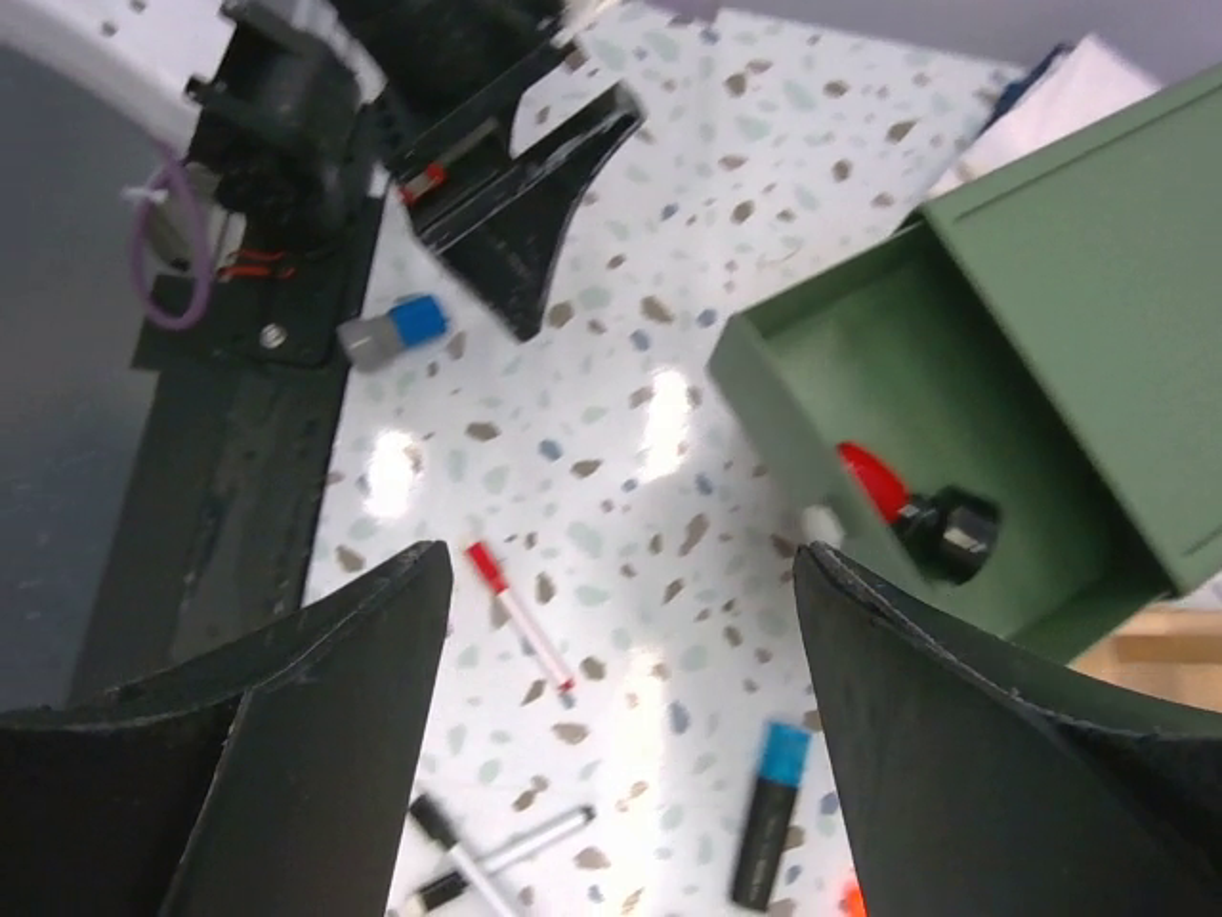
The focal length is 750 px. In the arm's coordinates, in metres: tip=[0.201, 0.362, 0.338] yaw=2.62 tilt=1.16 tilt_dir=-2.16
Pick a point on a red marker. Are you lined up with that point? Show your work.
Red marker: at (478, 553)
Going straight down, the gripper lands at: (549, 645)
Error right in the picture ≈ -0.044 m
Error up in the picture ≈ 0.053 m
Picture right, in the arm's axes = (cos(yaw), sin(yaw)) = (cos(2.62), sin(2.62)) = (-0.867, 0.498)
Picture up, in the arm's axes = (-sin(yaw), cos(yaw)) = (-0.498, -0.867)
Move = error right × picture right + error up × picture up = -0.044 × (-0.867, 0.498) + 0.053 × (-0.498, -0.867) = (0.012, -0.068) m
Goal = tip + move = (0.201, 0.362) + (0.012, -0.068) = (0.213, 0.294) m
Length of the move = √(0.012² + (-0.068)²) = 0.069 m
Lined up (within 0.02 m)? 0.069 ≥ 0.02, so no
